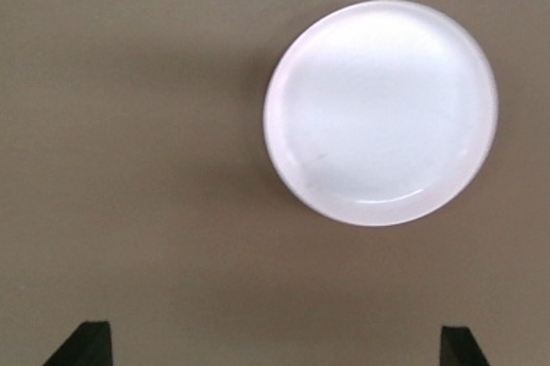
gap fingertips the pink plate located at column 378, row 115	12.4 in
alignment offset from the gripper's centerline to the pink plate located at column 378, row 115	right: 2.5 in and up: 1.6 in
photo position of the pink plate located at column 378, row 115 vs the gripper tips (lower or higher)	higher
